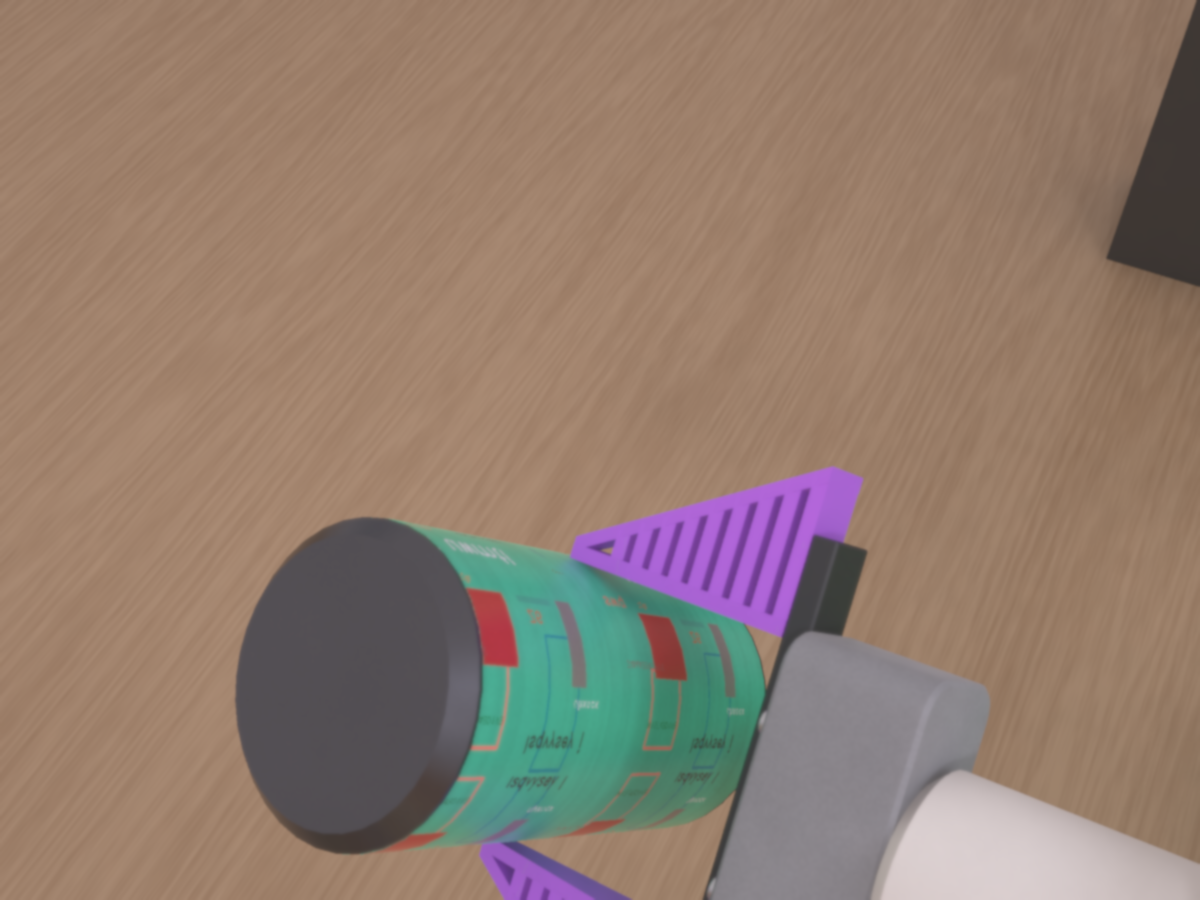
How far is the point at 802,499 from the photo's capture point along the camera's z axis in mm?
281

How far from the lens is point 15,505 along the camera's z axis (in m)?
1.774

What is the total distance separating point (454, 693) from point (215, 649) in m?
1.455

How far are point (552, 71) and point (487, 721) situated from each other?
7.130 ft

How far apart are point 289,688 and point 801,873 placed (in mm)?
106

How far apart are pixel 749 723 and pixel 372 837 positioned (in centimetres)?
11.3

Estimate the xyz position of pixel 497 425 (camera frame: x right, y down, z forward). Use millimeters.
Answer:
(-137, -33, 1834)

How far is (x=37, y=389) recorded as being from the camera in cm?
190.0

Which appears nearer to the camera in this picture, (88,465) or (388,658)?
(388,658)

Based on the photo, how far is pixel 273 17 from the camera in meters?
2.440

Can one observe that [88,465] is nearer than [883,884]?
No

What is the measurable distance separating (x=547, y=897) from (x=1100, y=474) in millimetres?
1590

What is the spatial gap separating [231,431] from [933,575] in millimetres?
931

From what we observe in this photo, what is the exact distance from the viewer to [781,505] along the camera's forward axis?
282 mm

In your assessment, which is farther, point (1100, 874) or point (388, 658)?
point (388, 658)

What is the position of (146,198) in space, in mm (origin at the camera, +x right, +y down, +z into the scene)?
(-707, -392, 2144)

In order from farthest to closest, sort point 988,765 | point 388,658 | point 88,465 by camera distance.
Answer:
point 88,465 > point 988,765 > point 388,658

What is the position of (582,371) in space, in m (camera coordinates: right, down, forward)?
(-0.024, -0.108, 1.890)

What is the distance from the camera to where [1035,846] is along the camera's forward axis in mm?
235

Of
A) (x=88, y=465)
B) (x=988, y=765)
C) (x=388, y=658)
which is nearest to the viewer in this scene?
(x=388, y=658)

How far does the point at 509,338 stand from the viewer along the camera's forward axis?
1.933 meters

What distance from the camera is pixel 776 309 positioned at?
1.953 meters

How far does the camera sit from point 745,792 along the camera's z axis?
0.264m
